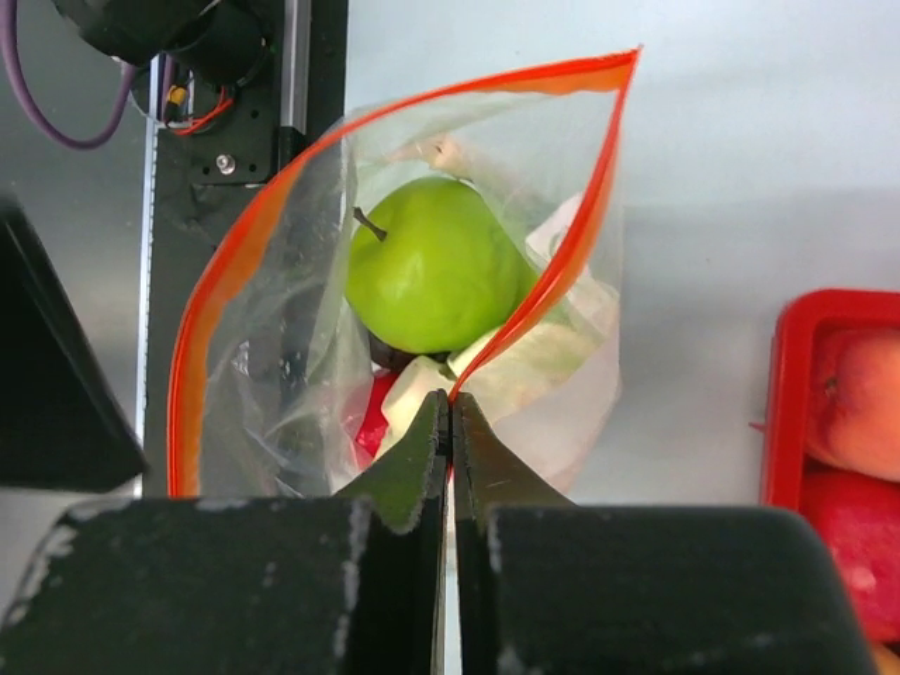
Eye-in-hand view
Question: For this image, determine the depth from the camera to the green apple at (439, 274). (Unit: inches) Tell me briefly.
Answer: Around 8.9 inches.

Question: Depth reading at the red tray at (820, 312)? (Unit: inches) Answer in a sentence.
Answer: Its depth is about 10.1 inches.

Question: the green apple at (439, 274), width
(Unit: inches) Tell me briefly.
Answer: Approximately 2.9 inches.

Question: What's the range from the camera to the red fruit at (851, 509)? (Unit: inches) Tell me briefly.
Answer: 10.3 inches, roughly.

